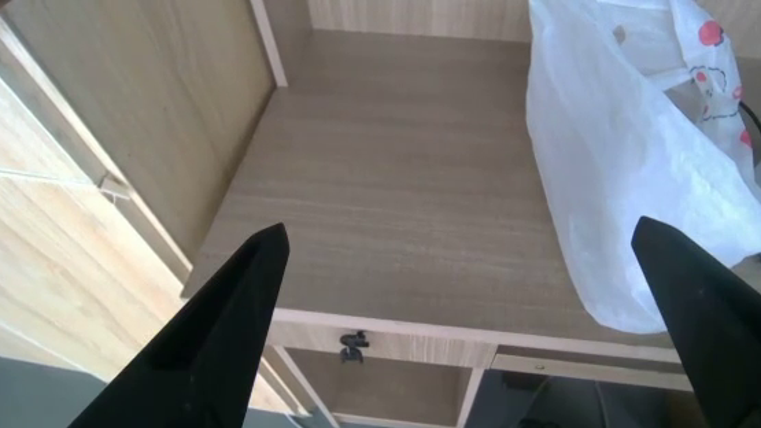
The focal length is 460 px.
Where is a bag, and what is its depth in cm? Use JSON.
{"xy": [641, 136], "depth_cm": 29.7}
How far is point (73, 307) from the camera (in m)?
0.62
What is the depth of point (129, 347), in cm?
73.5
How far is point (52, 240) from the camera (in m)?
0.46
